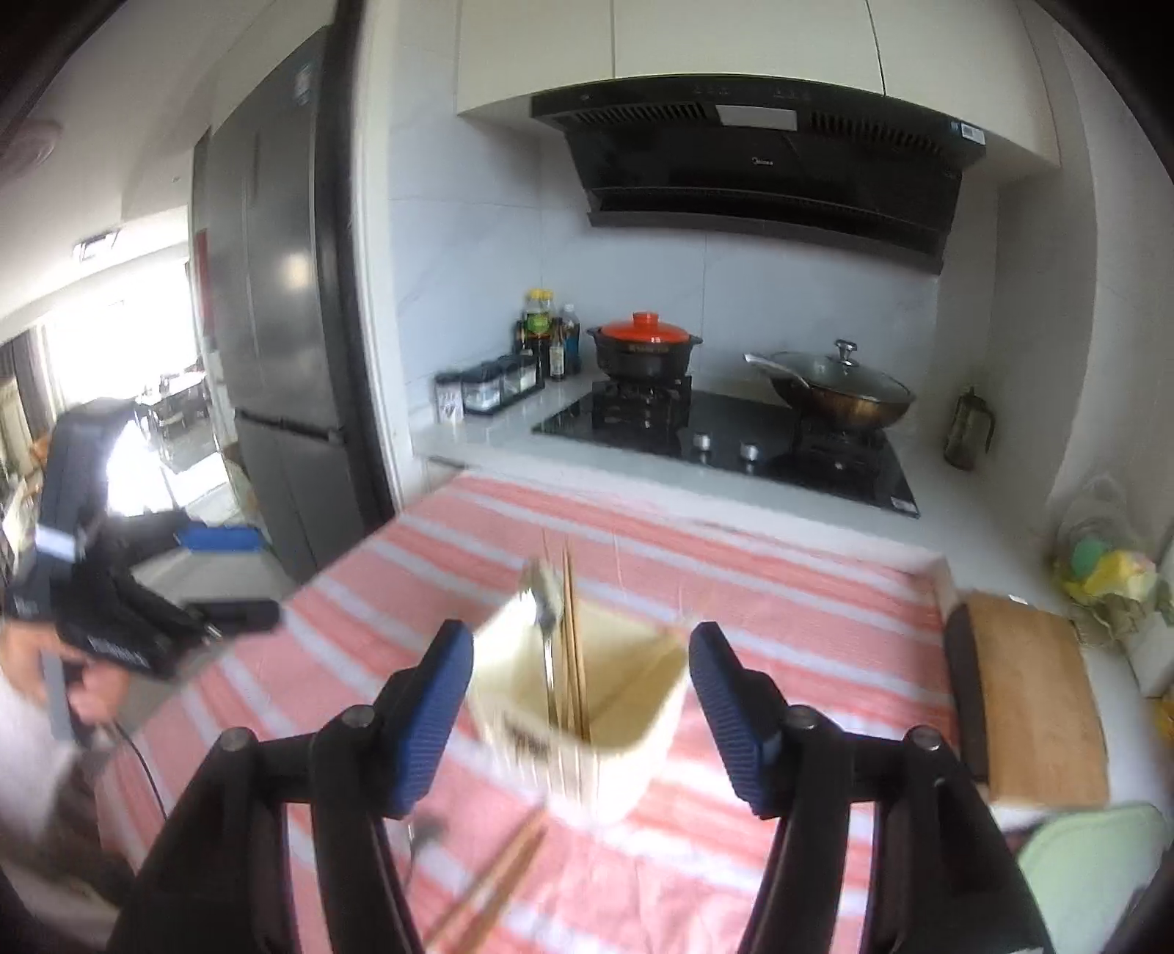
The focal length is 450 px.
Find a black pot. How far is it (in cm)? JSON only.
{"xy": [621, 359], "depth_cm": 88.4}
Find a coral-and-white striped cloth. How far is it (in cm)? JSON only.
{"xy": [845, 634], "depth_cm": 47.9}
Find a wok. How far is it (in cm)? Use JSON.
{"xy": [853, 395], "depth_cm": 65.3}
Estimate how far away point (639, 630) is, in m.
0.361
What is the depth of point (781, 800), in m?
0.064
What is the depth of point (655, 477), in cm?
72.1
